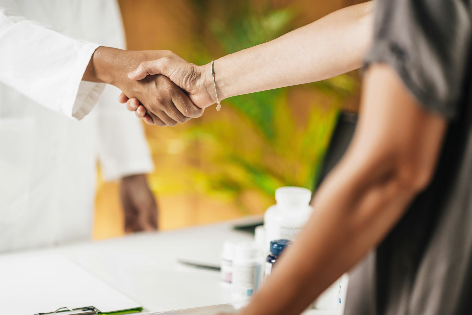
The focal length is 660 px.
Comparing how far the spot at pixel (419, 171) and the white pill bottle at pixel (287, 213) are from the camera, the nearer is the spot at pixel (419, 171).
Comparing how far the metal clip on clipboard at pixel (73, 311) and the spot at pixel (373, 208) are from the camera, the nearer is the spot at pixel (373, 208).
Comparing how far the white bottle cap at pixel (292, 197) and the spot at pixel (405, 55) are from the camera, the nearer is the spot at pixel (405, 55).
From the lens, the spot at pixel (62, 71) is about 1126mm away.
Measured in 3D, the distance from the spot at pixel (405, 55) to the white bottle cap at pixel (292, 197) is 436mm.
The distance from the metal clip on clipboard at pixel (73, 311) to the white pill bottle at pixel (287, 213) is 365mm.
